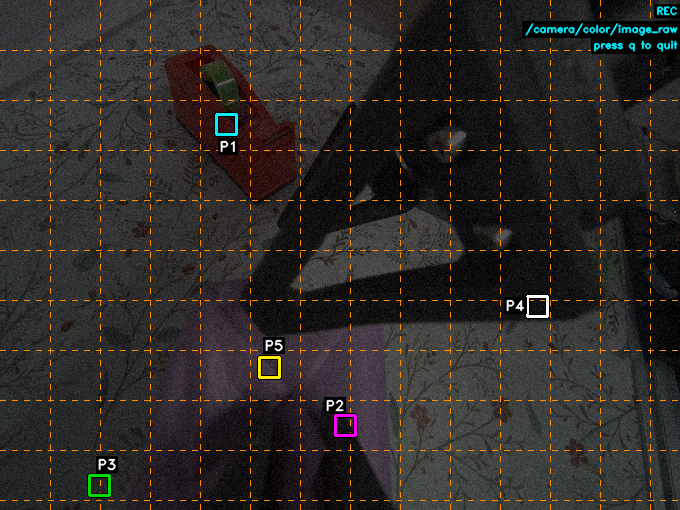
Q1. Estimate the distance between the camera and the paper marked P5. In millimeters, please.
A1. ~100 mm.

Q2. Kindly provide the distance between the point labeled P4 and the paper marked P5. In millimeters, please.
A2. ~79 mm.

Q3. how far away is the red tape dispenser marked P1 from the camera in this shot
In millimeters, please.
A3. ~257 mm.

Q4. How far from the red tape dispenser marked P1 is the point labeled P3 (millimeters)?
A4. ~276 mm.

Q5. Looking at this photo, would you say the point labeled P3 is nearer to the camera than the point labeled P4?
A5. No.

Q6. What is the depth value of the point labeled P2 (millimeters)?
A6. ~78 mm.

